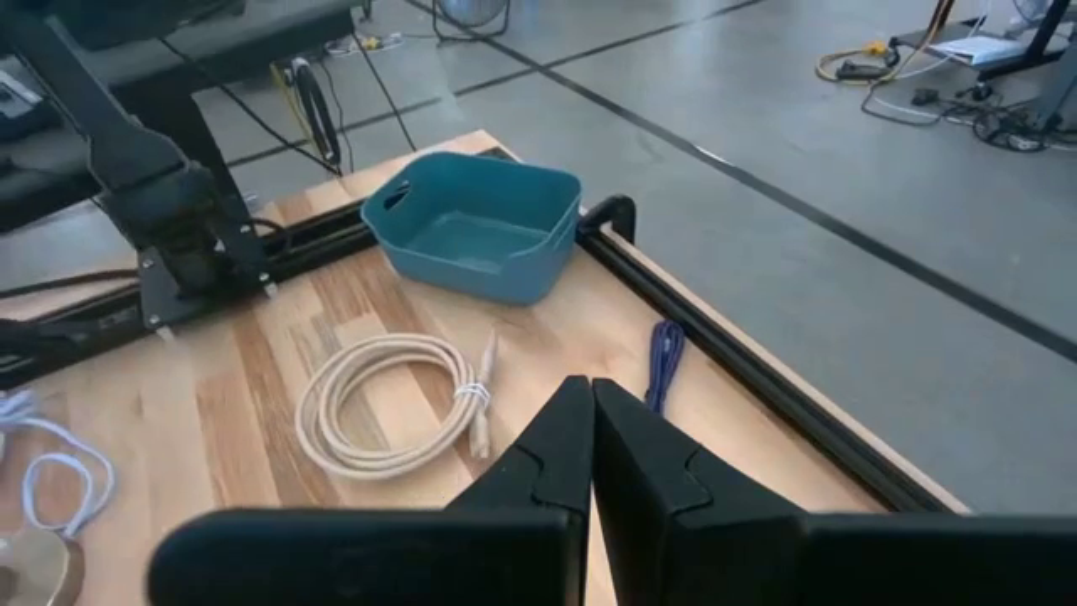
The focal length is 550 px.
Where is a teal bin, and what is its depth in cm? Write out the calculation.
Pixel: (472, 228)
Edge pixels: (366, 201), (573, 245)
Size in pixels = √((573 - 366)² + (245 - 201)²) = 212 px
Physical size ≈ 21.9 cm
Depth = focal length × physical size / size in pixels = 550 × 21.9 / 212 = 56.8 cm
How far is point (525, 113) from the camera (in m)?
2.927
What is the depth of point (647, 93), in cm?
301.3
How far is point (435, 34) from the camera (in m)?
3.990
